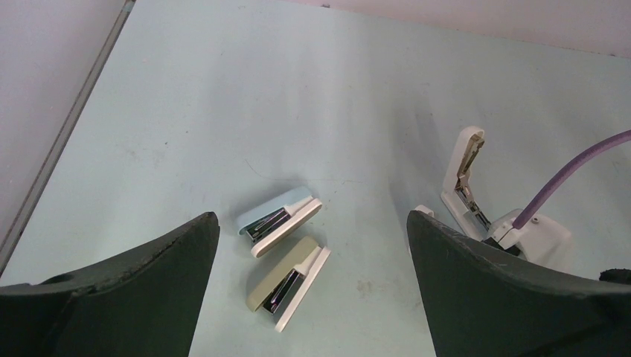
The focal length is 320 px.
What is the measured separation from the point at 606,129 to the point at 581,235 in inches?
10.34

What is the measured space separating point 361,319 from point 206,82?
1.321ft

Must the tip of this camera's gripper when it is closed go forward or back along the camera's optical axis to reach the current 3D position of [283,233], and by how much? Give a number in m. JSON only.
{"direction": "forward", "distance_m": 0.225}

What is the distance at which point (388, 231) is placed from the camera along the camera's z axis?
16.71 inches

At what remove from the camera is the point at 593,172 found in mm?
536

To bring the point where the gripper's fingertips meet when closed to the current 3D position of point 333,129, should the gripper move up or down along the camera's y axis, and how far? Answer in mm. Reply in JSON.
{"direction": "up", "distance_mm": 93}

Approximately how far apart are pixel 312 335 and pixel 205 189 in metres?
0.219

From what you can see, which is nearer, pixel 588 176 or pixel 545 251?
pixel 545 251

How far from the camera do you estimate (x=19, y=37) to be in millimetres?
385

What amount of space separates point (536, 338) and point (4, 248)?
1.606 ft

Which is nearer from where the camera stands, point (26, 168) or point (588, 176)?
point (26, 168)

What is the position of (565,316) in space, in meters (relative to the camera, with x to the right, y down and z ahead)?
(0.043, 0.024, 0.055)

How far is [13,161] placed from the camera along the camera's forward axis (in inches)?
15.12

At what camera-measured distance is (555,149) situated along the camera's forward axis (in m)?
0.548

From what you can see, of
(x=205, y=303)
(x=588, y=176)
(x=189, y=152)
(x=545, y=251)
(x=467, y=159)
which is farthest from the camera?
(x=588, y=176)

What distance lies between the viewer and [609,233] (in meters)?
0.481

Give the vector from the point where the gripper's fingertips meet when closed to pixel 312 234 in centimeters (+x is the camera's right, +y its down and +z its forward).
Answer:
(-0.5, 5.2, 25.6)

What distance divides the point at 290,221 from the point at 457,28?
0.576 metres

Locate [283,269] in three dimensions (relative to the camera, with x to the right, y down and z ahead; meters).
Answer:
(-0.038, 0.100, 0.354)

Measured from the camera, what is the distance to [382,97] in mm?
539

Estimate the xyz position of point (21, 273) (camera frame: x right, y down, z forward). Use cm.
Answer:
(-31.3, 9.9, 33.4)

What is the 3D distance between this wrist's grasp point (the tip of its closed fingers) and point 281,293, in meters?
0.223

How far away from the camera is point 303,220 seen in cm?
39.3

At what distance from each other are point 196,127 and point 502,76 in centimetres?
57.4

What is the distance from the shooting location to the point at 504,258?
0.089 metres

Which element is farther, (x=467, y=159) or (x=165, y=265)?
(x=467, y=159)

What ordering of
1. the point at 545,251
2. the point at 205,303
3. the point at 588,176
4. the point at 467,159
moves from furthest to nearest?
the point at 588,176 → the point at 467,159 → the point at 205,303 → the point at 545,251
